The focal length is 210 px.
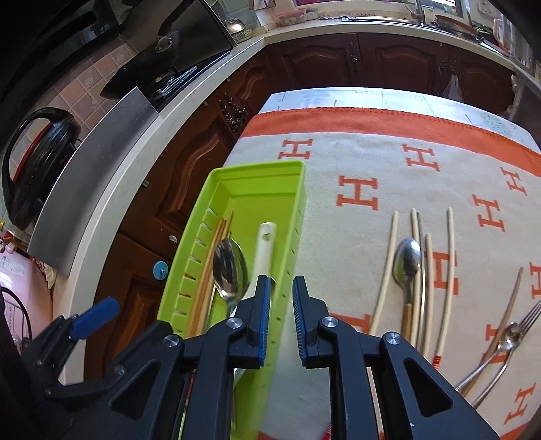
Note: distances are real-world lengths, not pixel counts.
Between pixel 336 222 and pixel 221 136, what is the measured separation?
412 mm

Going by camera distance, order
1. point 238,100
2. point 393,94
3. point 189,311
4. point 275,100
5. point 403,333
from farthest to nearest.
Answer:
point 238,100 → point 275,100 → point 393,94 → point 189,311 → point 403,333

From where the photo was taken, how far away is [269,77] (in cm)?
64.7

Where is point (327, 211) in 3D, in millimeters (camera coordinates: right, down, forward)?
(50, -22, 218)

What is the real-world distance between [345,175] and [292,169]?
0.069 meters

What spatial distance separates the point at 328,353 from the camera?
0.067 m

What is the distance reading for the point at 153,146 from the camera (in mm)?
281

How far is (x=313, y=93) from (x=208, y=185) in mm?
311

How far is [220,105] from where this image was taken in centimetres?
44.1

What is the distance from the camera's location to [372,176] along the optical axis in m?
0.221

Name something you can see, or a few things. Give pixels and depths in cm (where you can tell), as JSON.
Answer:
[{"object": "long-handled spoon", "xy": [507, 335]}, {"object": "orange-and-cream tablecloth", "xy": [355, 159], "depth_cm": 24.0}, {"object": "fork", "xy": [521, 325]}, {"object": "wood-handled spoon", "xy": [407, 261], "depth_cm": 16.2}]

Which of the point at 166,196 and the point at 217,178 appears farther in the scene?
the point at 166,196

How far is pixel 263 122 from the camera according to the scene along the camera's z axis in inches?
13.39

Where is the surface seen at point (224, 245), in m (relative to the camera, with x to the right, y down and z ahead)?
(-0.056, 0.013, 0.200)

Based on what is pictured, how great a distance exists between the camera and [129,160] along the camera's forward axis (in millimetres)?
257

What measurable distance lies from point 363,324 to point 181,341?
147 mm

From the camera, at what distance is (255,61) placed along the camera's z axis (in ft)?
1.758

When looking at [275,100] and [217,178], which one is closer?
[217,178]
